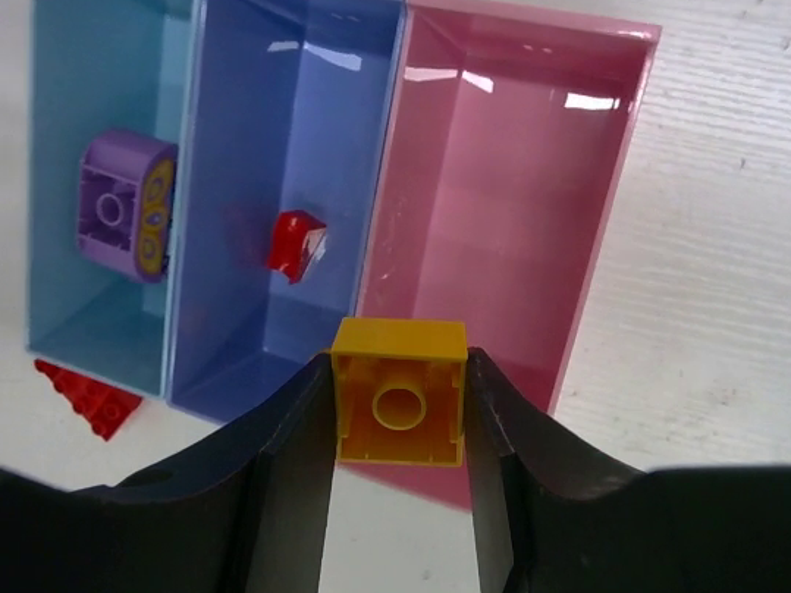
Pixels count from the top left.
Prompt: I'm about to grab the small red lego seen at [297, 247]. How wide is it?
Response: 2.3 cm

